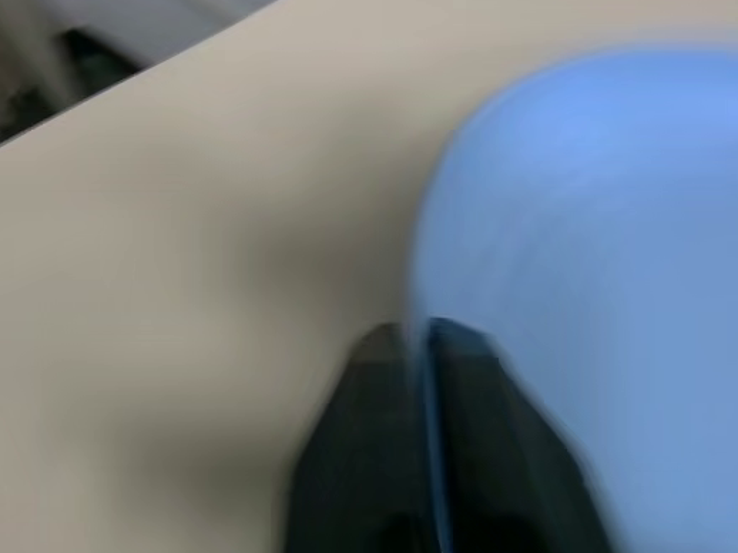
<question>Depth reading at point 473,401 (centimetres)? Roughly is fine.</question>
<answer>7 cm.</answer>
<question>Of point 576,203 and point 118,90, which is a longer way from the camera?</question>
<answer>Point 118,90.</answer>
<question>Along the viewing direction, how far away is point 626,384 (centimetres)? Roughly is fine.</question>
<answer>11 cm.</answer>
<question>camera to point 490,379 longer than camera to point 490,262?</question>
<answer>No.</answer>
<question>In this image, is point 526,261 over 6 cm away from the camera?</question>
<answer>Yes.</answer>
